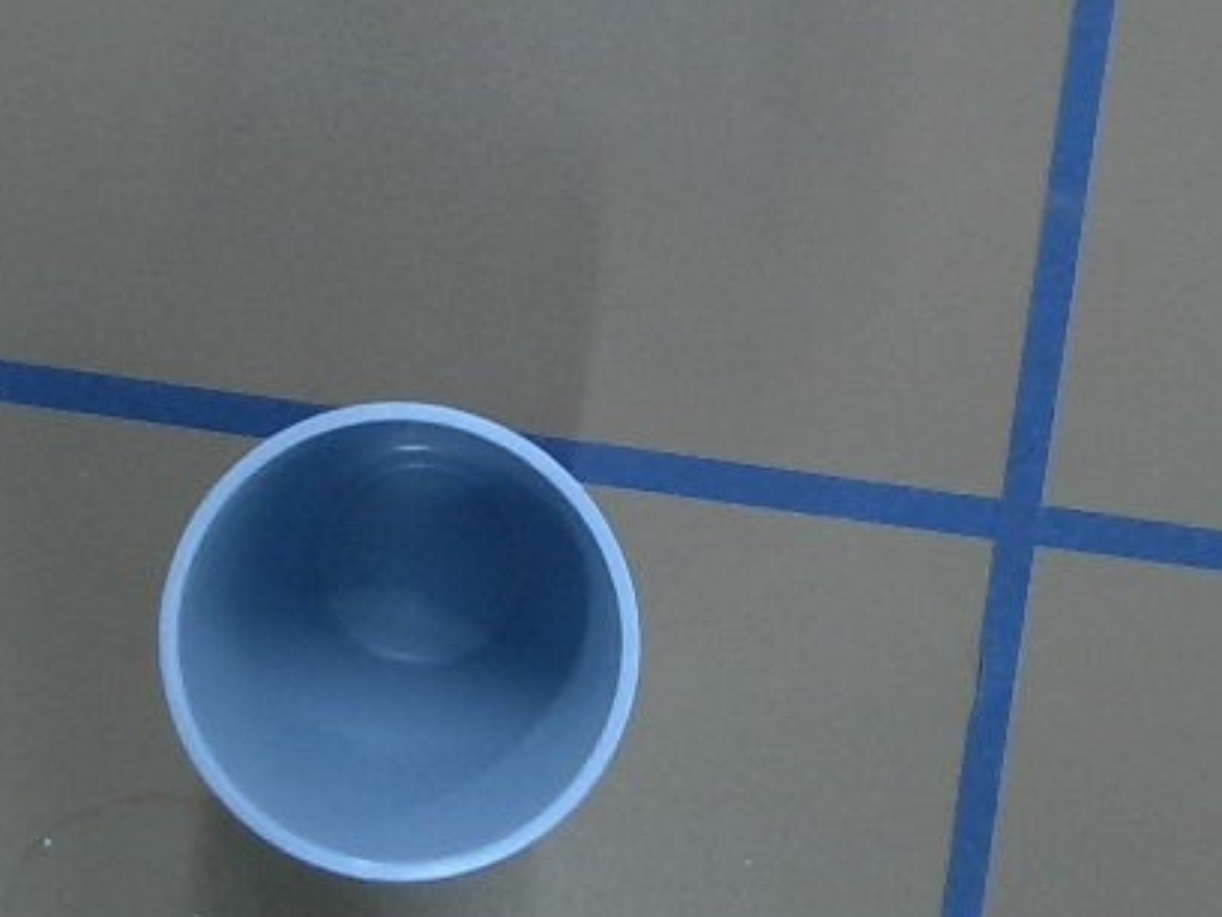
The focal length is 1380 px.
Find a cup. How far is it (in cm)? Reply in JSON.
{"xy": [402, 606], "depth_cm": 33.4}
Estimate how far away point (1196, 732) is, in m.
0.342
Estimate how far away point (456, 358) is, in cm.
33.4
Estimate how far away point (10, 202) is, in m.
0.329
